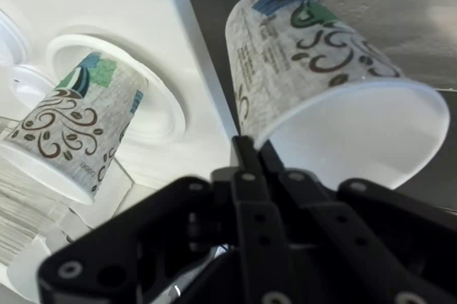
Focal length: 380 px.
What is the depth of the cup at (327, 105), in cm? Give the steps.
Real size ≈ 12.8 cm
Edge pixels: (226, 24), (413, 174)
Apparent size = √((413 - 226)² + (174 - 24)²) = 240 px
Depth = focal length · real size / apparent size = 380 · 12.8 / 240 = 20.3 cm
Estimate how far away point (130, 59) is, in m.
0.30
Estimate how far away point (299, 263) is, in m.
0.09
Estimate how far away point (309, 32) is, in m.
0.17
